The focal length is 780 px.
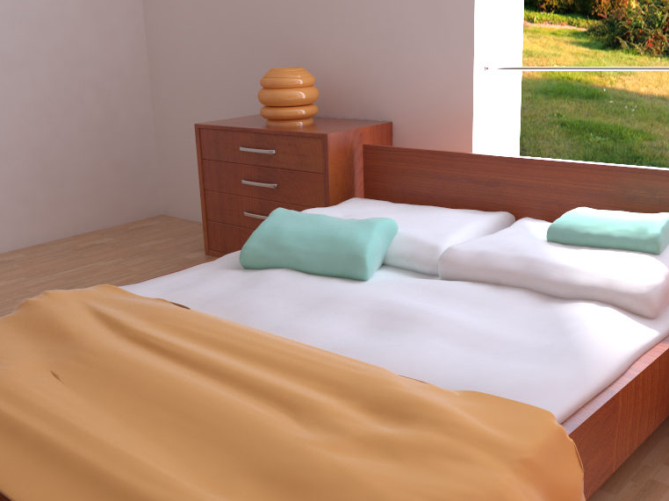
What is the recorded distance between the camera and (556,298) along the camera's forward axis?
6.67 ft

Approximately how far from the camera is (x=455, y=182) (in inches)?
112

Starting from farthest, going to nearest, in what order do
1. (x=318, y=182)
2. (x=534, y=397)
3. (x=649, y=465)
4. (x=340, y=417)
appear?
(x=318, y=182) > (x=649, y=465) > (x=534, y=397) > (x=340, y=417)

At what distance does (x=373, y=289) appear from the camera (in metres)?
2.12

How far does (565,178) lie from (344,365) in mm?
1310

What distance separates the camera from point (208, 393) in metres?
1.49

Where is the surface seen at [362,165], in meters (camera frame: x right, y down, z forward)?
(0.11, -0.35, 3.18)

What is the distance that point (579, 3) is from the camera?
4.64 meters

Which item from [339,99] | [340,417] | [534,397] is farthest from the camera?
[339,99]

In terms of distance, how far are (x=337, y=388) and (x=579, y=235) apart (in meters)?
1.01

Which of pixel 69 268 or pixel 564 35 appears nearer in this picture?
pixel 69 268

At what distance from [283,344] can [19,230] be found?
2657 mm

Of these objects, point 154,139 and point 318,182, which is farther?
point 154,139

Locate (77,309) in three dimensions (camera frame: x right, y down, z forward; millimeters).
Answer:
(-664, 152, 1994)

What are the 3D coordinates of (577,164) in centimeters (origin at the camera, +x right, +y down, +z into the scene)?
(78, -28, 253)

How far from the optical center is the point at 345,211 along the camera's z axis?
8.92 ft

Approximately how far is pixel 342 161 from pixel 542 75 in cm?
227

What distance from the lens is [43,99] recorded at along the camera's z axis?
153 inches

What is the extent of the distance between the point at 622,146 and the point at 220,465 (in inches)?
160

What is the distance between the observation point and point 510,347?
69.6 inches

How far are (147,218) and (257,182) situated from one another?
1399 mm

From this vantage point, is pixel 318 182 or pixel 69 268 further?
pixel 69 268

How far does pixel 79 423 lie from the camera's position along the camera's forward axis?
1410 millimetres
